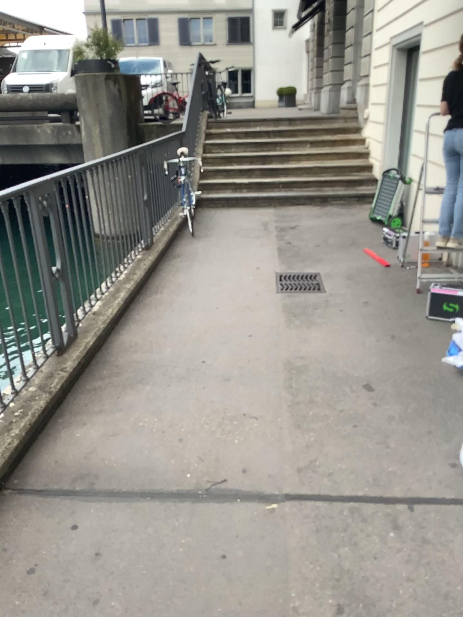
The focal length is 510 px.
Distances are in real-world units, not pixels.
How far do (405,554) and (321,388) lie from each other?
1158mm

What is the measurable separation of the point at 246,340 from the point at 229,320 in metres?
0.36

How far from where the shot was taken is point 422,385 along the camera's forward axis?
9.41 feet

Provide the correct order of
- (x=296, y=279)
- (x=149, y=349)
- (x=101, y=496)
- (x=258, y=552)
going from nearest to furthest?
(x=258, y=552)
(x=101, y=496)
(x=149, y=349)
(x=296, y=279)

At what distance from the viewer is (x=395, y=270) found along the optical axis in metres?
4.85

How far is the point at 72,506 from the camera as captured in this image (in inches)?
81.1

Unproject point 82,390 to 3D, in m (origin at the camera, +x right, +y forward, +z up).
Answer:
(-0.85, 2.92, -0.51)

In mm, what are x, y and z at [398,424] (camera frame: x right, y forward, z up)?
(837, 2531, -612)

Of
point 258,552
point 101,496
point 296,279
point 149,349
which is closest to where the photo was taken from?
point 258,552

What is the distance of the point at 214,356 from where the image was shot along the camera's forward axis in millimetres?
3275

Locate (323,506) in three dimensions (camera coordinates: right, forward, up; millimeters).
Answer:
(370, 2025, -818)

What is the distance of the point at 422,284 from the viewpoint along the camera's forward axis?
4.26 meters

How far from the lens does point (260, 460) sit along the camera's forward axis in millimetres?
2303

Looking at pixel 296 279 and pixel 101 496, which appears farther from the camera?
pixel 296 279

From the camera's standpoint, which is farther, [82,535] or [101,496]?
[101,496]

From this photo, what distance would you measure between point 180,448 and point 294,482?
56 cm

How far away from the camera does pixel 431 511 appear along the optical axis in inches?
77.8

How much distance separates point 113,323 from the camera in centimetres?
386

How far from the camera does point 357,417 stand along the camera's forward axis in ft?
8.54

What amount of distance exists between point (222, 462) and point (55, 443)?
2.68 feet

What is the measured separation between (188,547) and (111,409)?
104 centimetres

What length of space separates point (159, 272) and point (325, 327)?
196 centimetres

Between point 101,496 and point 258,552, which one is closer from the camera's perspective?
point 258,552
